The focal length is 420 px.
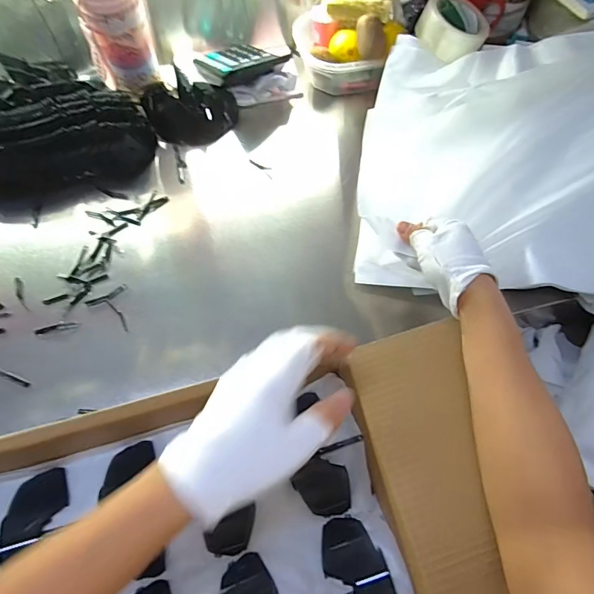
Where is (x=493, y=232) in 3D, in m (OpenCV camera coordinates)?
(0.244, -0.079, 0.506)

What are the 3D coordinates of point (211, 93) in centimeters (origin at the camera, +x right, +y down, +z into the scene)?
(-13.3, -32.2, 67.9)

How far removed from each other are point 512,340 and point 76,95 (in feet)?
2.110

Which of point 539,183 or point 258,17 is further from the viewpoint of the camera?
point 258,17

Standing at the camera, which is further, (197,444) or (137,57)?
(137,57)

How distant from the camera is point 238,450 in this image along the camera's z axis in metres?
0.256

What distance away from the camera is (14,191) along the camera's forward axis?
2.045 feet

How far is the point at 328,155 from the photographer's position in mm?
948

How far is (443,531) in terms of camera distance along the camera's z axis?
1.211ft

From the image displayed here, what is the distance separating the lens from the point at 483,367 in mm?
377

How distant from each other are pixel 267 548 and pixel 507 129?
0.592 meters

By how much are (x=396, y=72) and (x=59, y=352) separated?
621mm

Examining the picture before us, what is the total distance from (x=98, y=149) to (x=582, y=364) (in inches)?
30.20

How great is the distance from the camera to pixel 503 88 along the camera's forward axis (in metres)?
0.567

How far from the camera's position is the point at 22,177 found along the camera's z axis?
2.038 ft

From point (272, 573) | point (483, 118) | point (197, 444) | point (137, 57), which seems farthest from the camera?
point (137, 57)

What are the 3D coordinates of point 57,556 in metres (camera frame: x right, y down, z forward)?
(-0.133, 0.145, 0.246)

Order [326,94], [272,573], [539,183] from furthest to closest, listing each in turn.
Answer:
[326,94], [539,183], [272,573]

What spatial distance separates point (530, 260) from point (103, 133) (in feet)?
1.969

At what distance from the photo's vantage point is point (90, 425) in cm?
41.8

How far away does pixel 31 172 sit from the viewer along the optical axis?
62.2 centimetres

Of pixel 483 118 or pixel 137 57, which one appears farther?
pixel 137 57

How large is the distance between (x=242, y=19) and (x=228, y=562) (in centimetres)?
86.1
